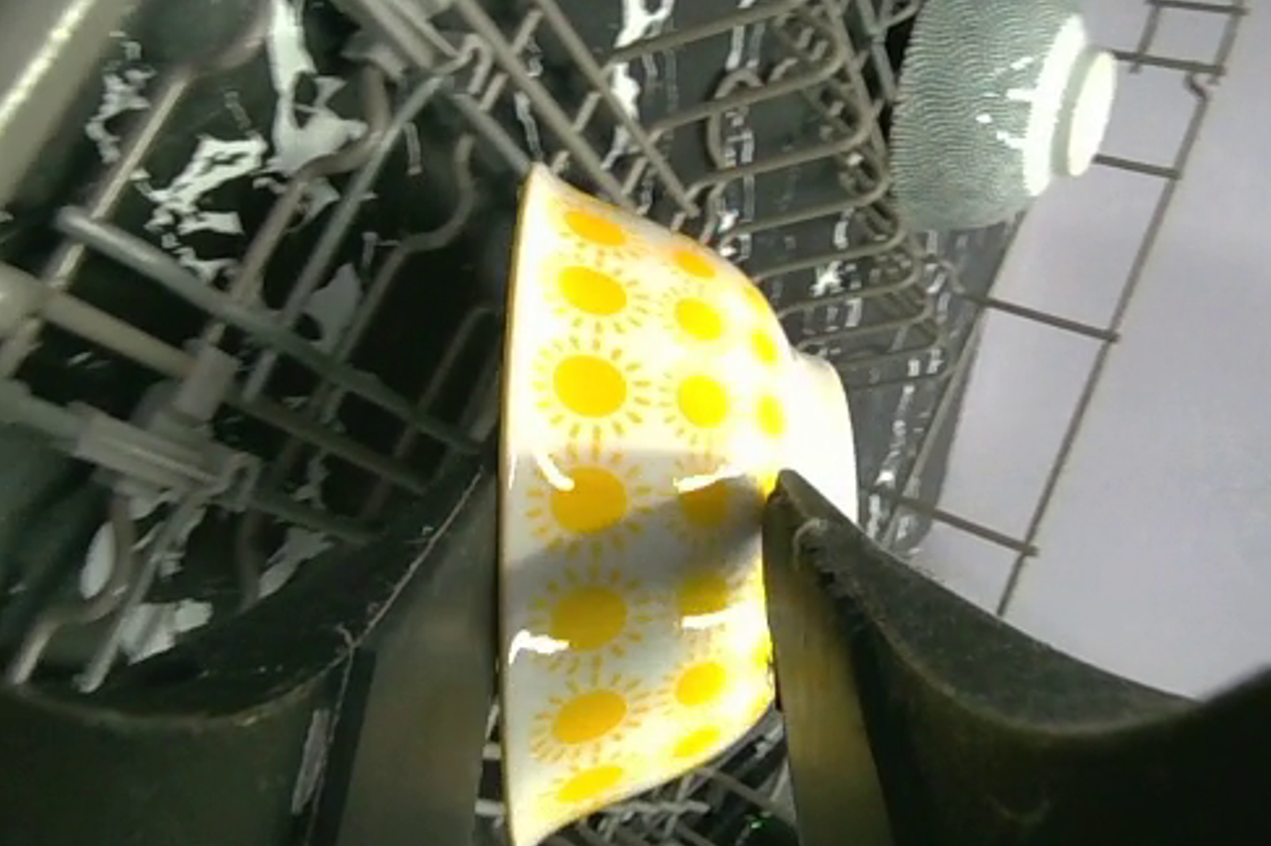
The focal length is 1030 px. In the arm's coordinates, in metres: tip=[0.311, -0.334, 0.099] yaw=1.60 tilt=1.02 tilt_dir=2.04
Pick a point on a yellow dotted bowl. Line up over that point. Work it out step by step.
Yellow dotted bowl: at (658, 390)
Where the gripper would land: (631, 487)
Error right in the image ≈ 0.004 m
Error up in the image ≈ 0.015 m
Image right, in the arm's axes = (cos(yaw), sin(yaw)) = (cos(1.60), sin(1.60)) = (-0.029, 1.000)
Image up, in the arm's axes = (-sin(yaw), cos(yaw)) = (-1.000, -0.029)
Move = error right × image right + error up × image up = 0.004 × (-0.029, 1.000) + 0.015 × (-1.000, -0.029) = (-0.015, 0.004) m
Goal = tip + move = (0.311, -0.334) + (-0.015, 0.004) = (0.296, -0.330) m
Length of the move = √((-0.015)² + 0.004²) = 0.016 m
Already lined up (within 0.02 m)? 0.016 < 0.02, so yes
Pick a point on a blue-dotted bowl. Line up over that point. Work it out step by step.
Blue-dotted bowl: at (1008, 87)
Where the gripper would land: (631, 487)
Error right in the image ≈ 0.280 m
Error up in the image ≈ -0.003 m
Image right, in the arm's axes = (cos(yaw), sin(yaw)) = (cos(1.60), sin(1.60)) = (-0.029, 1.000)
Image up, in the arm's axes = (-sin(yaw), cos(yaw)) = (-1.000, -0.029)
Move = error right × image right + error up × image up = 0.280 × (-0.029, 1.000) + (-0.003) × (-1.000, -0.029) = (-0.005, 0.280) m
Goal = tip + move = (0.311, -0.334) + (-0.005, 0.280) = (0.306, -0.054) m
Length of the move = √((-0.005)² + 0.280²) = 0.280 m
Already lined up (within 0.02 m)? 0.280 ≥ 0.02, so no
